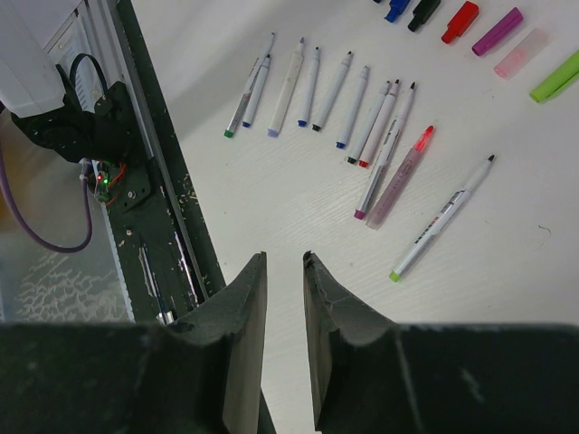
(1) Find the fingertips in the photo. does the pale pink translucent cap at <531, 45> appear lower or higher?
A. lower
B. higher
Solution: B
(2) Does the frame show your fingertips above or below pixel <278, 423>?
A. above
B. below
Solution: A
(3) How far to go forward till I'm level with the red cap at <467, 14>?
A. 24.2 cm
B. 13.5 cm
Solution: A
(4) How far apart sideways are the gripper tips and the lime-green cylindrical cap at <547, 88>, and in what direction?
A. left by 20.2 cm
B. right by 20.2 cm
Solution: B
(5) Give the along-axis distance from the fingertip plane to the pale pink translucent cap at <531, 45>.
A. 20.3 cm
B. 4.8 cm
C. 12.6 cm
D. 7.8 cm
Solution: A
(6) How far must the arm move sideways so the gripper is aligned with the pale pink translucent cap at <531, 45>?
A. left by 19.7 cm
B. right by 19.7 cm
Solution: B
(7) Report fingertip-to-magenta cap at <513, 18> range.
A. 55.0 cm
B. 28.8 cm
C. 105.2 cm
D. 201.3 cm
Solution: B
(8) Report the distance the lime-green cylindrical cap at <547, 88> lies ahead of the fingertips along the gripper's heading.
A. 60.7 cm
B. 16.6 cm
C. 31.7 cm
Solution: B
